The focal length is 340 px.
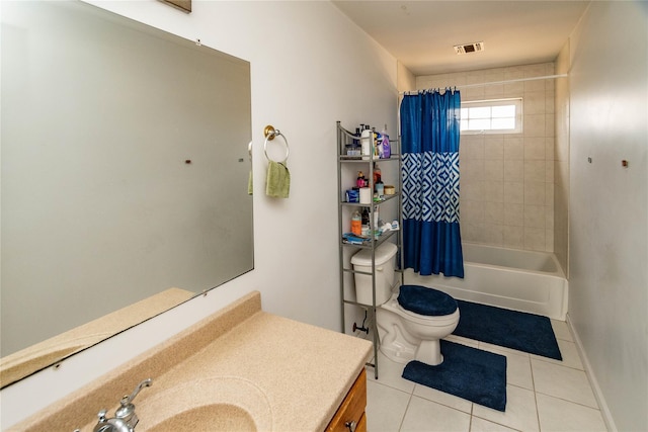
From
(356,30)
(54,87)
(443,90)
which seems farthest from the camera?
(443,90)

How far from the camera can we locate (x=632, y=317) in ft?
4.77

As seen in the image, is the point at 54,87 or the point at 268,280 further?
the point at 268,280

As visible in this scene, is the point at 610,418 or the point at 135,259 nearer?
the point at 135,259

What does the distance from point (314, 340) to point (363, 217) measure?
4.12 feet

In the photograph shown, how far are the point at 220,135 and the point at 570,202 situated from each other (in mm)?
2889

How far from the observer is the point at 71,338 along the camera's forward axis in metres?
0.88

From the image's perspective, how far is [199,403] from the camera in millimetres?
938

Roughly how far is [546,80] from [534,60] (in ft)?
0.91

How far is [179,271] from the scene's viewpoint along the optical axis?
1185mm

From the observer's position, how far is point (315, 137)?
6.34ft

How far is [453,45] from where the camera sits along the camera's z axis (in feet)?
9.57

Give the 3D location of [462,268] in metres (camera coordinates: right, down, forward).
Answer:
(1.33, 0.51, 3.29)

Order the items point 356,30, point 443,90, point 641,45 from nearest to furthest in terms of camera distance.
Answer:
point 641,45
point 356,30
point 443,90

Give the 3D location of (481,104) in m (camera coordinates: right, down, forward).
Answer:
(1.79, -1.26, 3.87)

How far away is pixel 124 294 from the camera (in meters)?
1.00

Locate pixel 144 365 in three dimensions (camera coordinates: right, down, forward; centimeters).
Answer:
(-53, 44, 101)

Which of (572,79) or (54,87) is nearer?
(54,87)

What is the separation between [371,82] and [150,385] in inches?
97.8

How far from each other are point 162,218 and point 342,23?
182 centimetres

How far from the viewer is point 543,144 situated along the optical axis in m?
3.61

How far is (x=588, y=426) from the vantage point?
1.80 meters

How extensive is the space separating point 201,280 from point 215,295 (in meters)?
0.09
